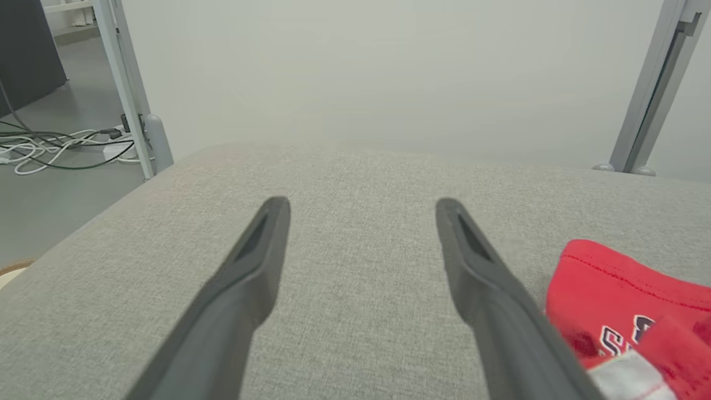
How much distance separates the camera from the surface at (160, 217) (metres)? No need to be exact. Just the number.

0.35

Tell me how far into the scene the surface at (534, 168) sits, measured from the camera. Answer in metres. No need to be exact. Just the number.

0.40

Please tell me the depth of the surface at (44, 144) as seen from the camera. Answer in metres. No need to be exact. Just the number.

1.31

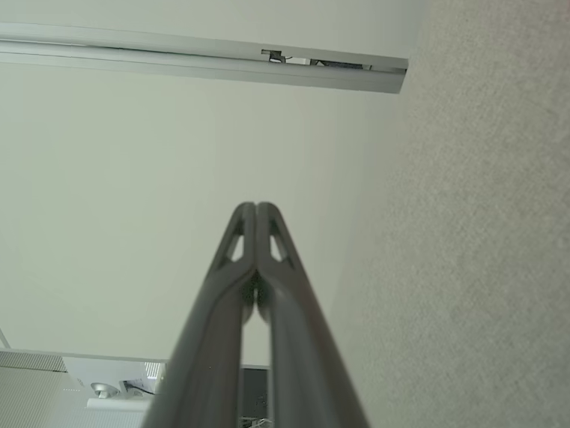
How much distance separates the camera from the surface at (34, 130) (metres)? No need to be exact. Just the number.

0.68

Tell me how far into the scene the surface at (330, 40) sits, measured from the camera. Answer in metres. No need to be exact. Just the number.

0.61

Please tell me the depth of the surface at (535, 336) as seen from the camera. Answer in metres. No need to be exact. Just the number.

0.18

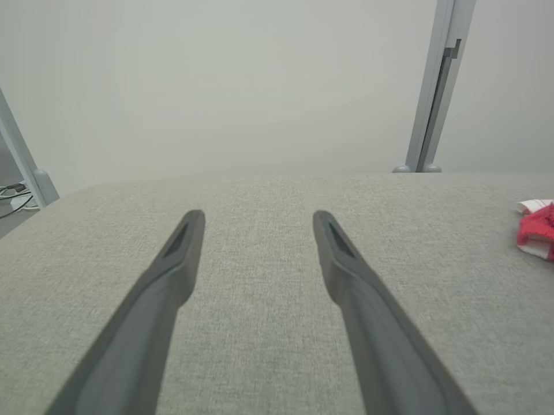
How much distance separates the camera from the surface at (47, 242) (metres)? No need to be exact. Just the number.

0.28

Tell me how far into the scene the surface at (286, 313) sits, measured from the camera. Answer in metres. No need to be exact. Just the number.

0.19

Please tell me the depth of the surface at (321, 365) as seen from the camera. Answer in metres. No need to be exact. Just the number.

0.16

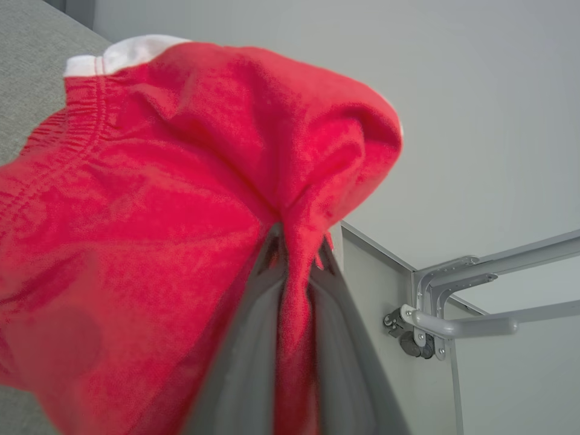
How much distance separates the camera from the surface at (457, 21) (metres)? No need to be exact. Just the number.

0.38

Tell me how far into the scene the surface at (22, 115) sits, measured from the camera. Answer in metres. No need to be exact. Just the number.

0.17

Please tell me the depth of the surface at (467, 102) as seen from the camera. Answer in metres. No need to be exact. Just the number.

0.45

